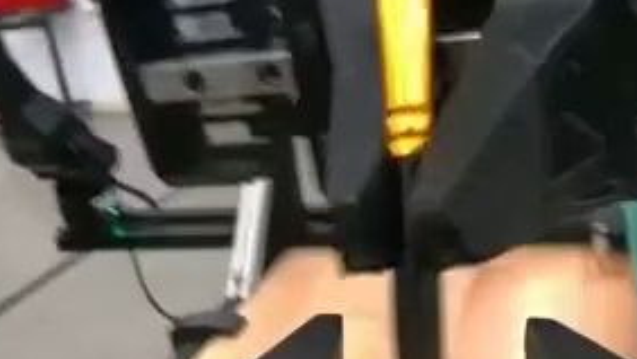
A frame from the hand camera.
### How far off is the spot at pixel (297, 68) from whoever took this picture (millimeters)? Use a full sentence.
The spot at pixel (297, 68) is at a depth of 158mm.

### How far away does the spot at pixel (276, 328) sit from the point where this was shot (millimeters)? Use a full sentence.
The spot at pixel (276, 328) appears at a camera distance of 597mm.

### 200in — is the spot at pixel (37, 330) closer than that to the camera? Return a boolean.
true

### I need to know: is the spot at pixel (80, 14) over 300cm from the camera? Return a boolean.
true

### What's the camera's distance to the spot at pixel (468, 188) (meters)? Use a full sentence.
The spot at pixel (468, 188) is at a depth of 0.093m.

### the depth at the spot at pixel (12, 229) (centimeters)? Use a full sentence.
Looking through the camera, the spot at pixel (12, 229) is about 366.9cm away.

